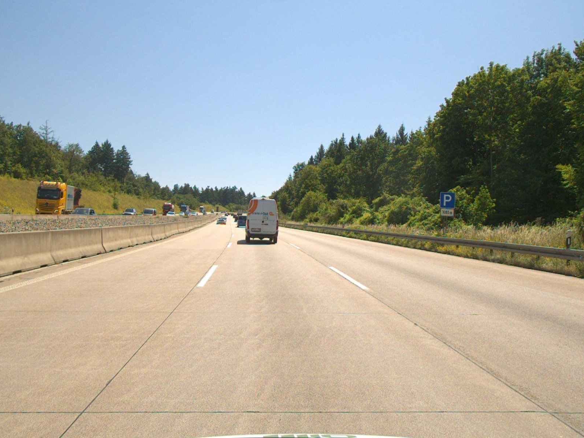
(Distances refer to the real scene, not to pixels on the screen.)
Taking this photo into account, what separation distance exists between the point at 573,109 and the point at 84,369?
50.6 m

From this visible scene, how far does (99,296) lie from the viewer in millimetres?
11349

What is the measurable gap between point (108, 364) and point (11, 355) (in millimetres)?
1214

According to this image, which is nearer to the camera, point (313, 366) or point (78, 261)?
point (313, 366)

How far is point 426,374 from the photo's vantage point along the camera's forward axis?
5.95 meters

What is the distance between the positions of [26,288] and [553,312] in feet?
34.4

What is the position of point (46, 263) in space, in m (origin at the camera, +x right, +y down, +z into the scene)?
(-7.42, 1.29, 17.69)

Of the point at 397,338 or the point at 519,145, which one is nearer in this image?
the point at 397,338

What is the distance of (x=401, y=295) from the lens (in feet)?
40.2

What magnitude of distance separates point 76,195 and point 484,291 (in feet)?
203

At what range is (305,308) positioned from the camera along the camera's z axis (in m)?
10.3

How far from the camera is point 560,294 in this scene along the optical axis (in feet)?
41.6

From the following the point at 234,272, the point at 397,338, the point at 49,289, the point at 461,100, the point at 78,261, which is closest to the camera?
the point at 397,338

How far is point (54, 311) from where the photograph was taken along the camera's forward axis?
9.42 metres

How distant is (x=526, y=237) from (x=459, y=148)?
51.3 metres

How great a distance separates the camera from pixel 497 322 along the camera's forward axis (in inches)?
353

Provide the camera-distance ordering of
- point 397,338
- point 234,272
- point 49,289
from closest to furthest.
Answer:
point 397,338
point 49,289
point 234,272

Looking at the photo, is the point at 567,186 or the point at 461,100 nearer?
the point at 567,186

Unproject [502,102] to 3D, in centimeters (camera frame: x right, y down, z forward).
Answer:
(2238, -1179, 6306)

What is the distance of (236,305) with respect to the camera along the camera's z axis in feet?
34.3

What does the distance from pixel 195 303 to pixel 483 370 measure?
5866 millimetres

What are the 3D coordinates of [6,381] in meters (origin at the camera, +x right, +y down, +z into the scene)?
(-2.64, 1.43, 5.41)

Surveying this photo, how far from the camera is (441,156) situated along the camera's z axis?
2921 inches
